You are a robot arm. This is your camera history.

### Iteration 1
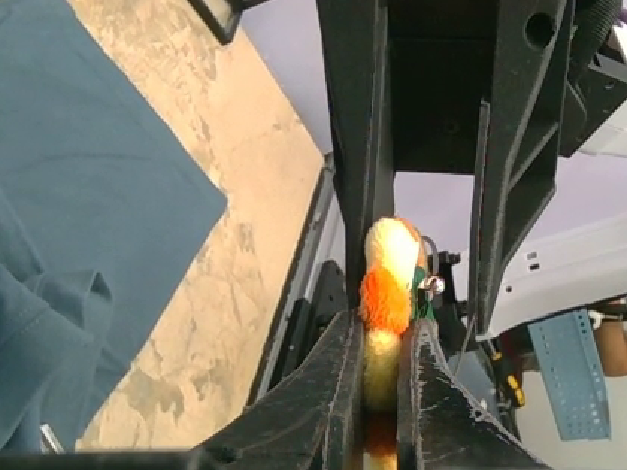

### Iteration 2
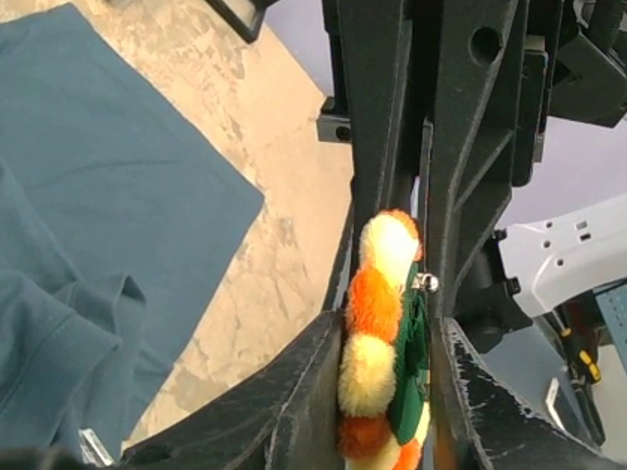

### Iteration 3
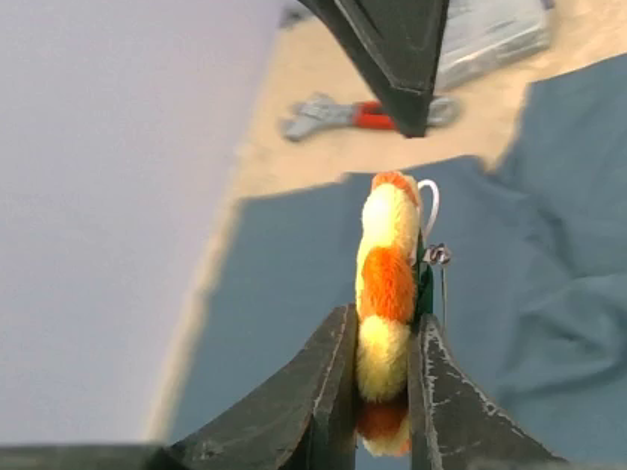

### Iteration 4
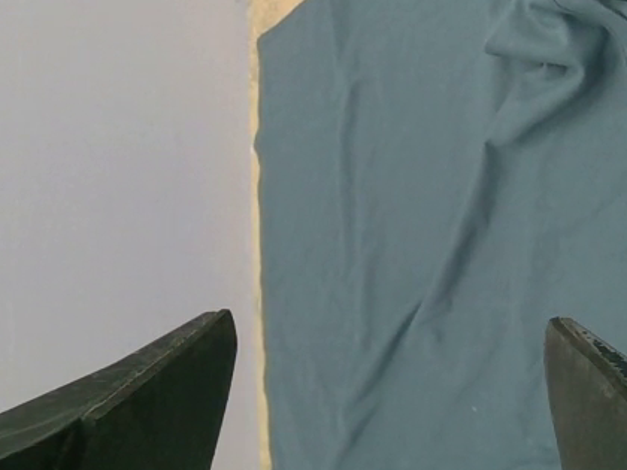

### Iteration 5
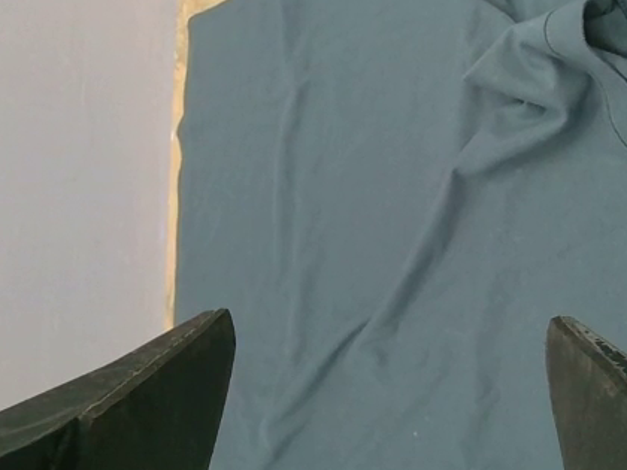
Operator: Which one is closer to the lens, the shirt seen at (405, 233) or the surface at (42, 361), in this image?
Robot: The shirt seen at (405, 233)
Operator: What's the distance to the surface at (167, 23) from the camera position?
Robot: 29.7 inches
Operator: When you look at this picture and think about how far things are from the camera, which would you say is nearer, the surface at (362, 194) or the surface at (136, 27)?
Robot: The surface at (362, 194)
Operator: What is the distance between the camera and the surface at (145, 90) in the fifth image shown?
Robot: 28.9 inches
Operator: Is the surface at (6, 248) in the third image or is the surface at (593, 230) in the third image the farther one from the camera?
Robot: The surface at (6, 248) in the third image
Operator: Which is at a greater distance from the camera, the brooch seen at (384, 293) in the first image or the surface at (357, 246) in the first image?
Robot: The surface at (357, 246) in the first image
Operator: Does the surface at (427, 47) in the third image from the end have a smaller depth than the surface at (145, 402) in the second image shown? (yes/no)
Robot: Yes
